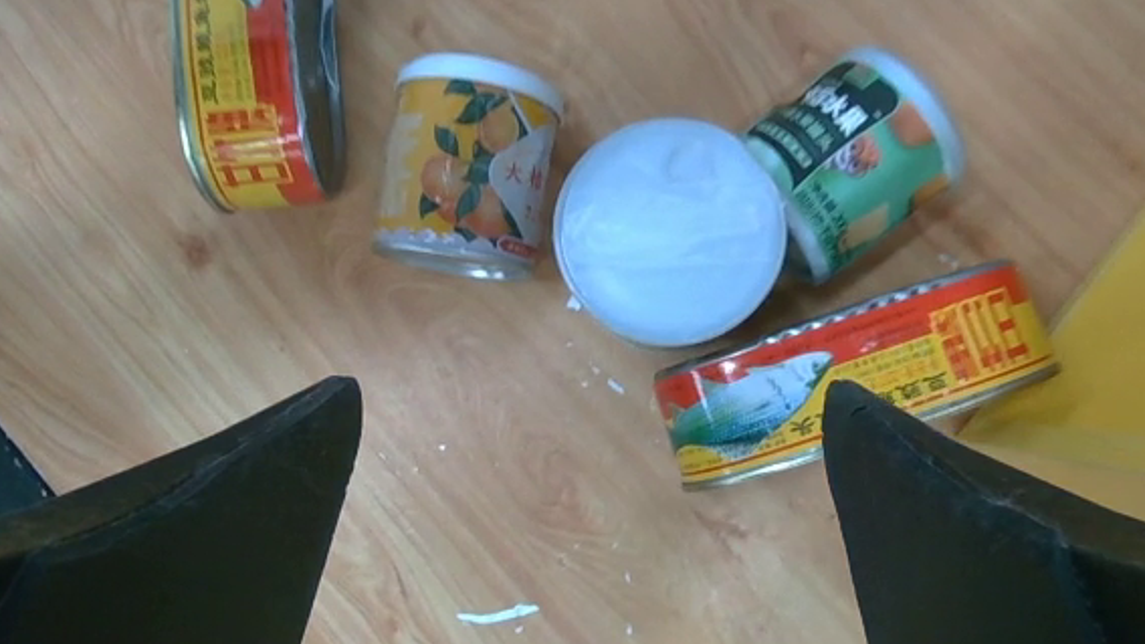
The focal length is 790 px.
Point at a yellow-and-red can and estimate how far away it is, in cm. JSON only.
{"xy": [954, 342], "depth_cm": 26.7}
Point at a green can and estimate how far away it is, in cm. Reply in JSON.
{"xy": [867, 146], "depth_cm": 27.7}
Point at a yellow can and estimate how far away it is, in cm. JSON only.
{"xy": [473, 132], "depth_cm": 28.7}
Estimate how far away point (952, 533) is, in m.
0.092
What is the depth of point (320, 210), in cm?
35.1
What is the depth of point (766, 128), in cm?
29.1
